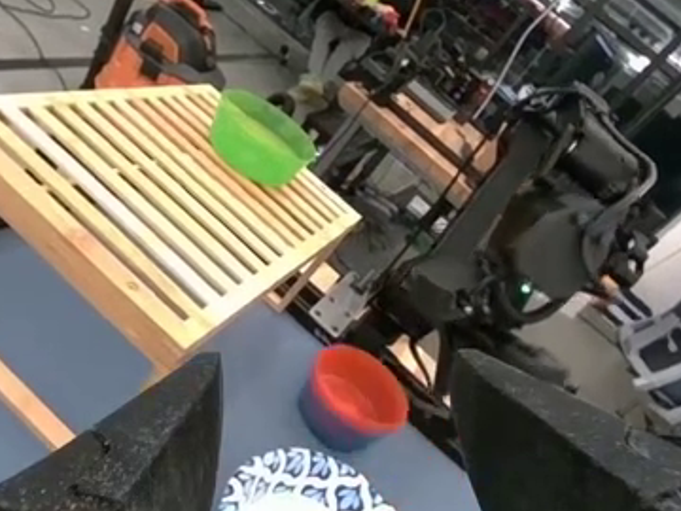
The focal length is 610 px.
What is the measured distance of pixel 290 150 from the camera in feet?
2.171

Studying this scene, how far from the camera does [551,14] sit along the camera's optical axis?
14.429ft

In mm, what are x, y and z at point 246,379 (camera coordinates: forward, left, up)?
(705, 111, -145)

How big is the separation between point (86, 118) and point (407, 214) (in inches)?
126.18

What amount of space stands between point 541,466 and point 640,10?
16.130 ft

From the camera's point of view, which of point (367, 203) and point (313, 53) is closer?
point (367, 203)

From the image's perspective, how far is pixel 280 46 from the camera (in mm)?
5496

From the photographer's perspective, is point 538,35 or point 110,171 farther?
point 538,35

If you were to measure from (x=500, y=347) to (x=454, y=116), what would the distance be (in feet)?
8.369

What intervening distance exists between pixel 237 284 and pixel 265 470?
16.7 centimetres

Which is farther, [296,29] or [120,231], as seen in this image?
[296,29]

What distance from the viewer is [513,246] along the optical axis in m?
0.540

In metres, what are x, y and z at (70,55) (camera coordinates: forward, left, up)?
(3.256, 1.482, 1.097)

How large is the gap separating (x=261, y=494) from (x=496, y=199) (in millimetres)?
441

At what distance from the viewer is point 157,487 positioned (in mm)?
64

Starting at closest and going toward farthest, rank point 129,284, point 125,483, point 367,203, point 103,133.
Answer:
point 125,483, point 129,284, point 103,133, point 367,203

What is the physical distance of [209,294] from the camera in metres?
0.459

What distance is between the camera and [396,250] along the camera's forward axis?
11.859 ft

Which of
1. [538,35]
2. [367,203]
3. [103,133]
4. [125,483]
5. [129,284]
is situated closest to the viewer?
[125,483]

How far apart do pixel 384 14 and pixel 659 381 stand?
3.147 metres

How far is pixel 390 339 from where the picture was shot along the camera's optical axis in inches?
35.83

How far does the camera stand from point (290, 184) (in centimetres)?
71.2

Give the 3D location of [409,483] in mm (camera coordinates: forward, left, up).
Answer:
(742, -82, -276)
